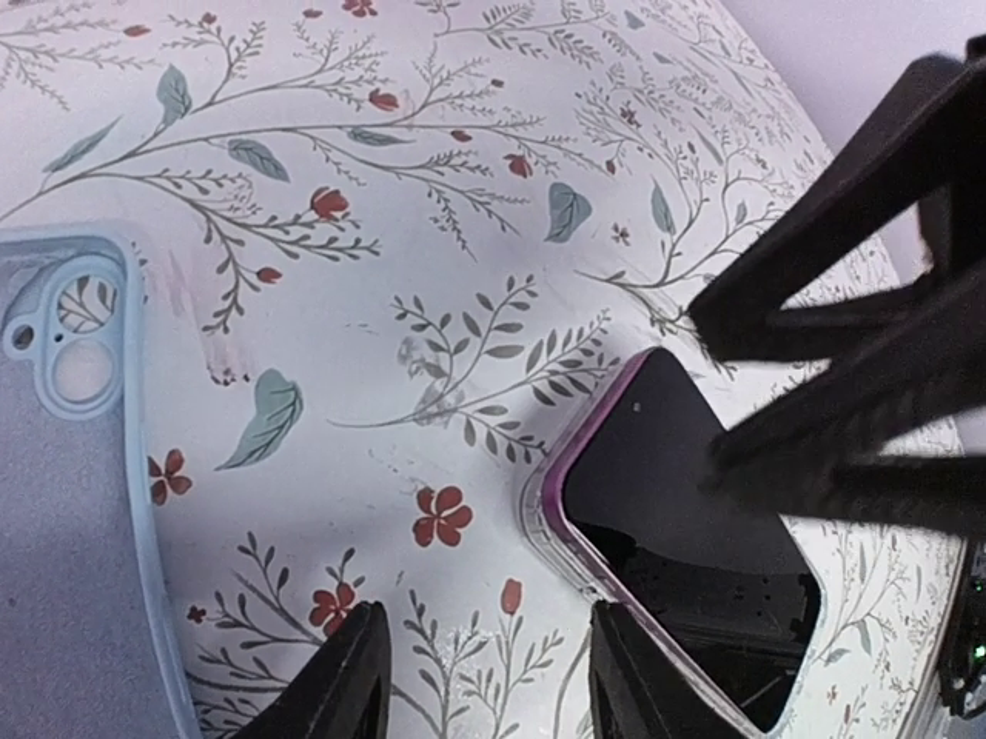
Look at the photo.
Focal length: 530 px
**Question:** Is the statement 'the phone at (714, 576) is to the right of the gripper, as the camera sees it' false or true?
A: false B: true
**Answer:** B

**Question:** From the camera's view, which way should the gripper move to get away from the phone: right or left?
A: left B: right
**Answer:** A

